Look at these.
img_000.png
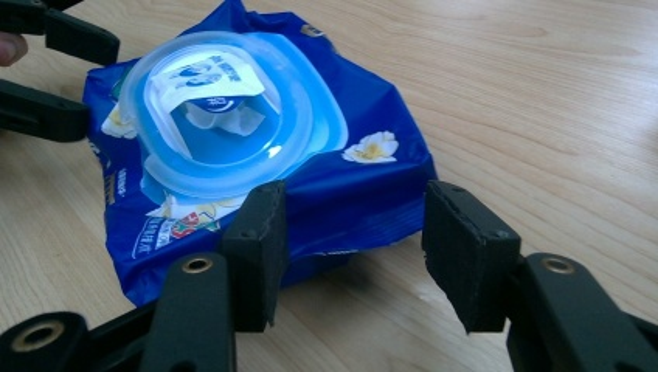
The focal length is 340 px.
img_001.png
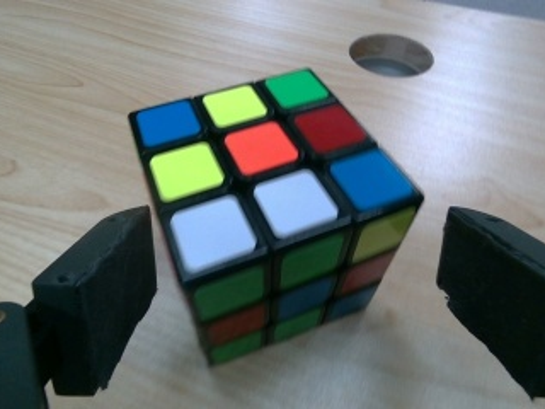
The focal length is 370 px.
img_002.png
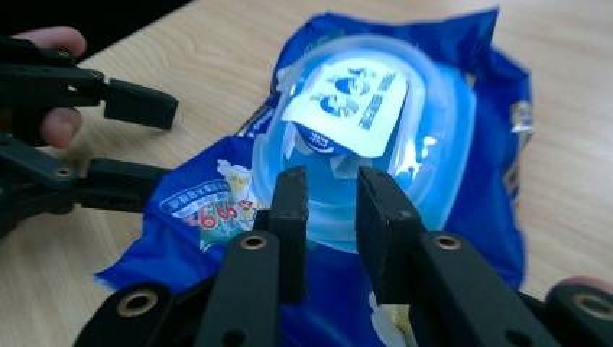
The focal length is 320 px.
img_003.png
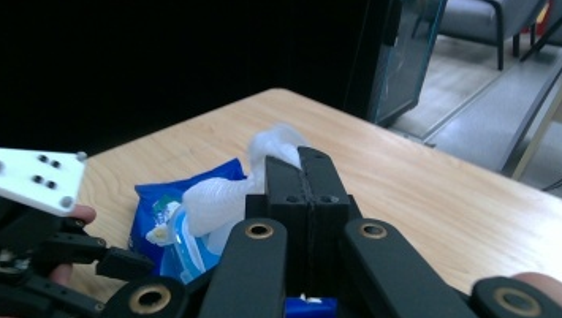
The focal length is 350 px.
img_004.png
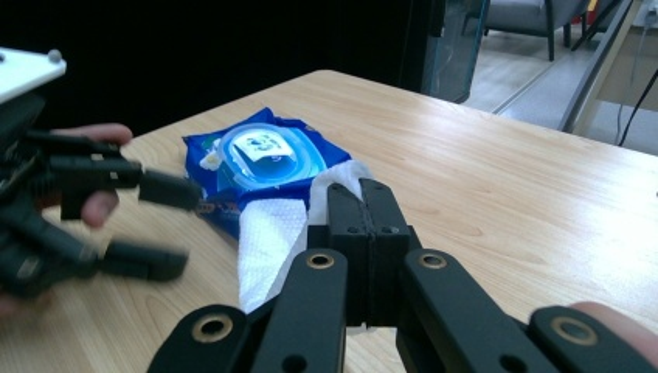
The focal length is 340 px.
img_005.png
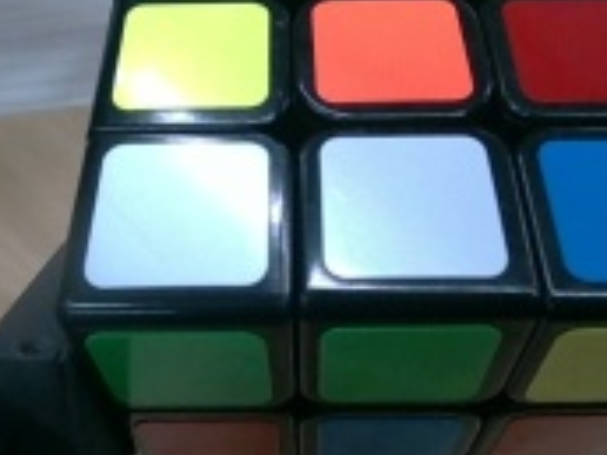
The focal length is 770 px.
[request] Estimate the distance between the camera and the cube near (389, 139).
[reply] 0.074 metres
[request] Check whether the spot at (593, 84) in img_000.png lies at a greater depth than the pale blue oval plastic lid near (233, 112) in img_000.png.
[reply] Yes
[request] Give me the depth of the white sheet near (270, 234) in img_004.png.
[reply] 0.227 metres
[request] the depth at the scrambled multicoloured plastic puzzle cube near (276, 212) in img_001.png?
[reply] 0.080 metres
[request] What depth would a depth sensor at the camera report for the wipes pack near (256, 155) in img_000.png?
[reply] 0.136 metres
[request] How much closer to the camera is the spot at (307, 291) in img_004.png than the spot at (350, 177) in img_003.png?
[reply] 0.356 metres
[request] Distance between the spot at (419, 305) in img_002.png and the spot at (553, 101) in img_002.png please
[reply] 0.174 metres
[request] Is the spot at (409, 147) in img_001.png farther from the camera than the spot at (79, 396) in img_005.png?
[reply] Yes
